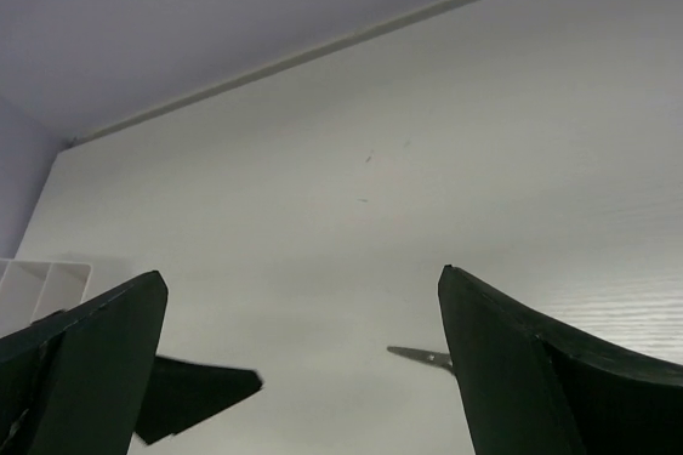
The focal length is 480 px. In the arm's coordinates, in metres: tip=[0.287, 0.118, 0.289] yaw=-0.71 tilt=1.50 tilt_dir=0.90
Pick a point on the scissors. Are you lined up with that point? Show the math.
Scissors: at (434, 359)
Where the gripper would land if lowered vertically: (496, 433)
Gap right in the picture ~ -0.035 m
Gap up in the picture ~ 0.058 m
Picture right, in the arm's axes = (cos(yaw), sin(yaw)) = (cos(-0.71), sin(-0.71)) = (0.758, -0.652)
Picture up, in the arm's axes = (-sin(yaw), cos(yaw)) = (0.652, 0.758)
Move = gap right * picture right + gap up * picture up = -0.035 * (0.758, -0.652) + 0.058 * (0.652, 0.758) = (0.011, 0.067) m
Goal = tip + move = (0.287, 0.118) + (0.011, 0.067) = (0.298, 0.185) m
Distance to move = sqrt(0.011**2 + 0.067**2) = 0.068 m
Lined up (within 0.02 m)? 0.068 >= 0.02, so no
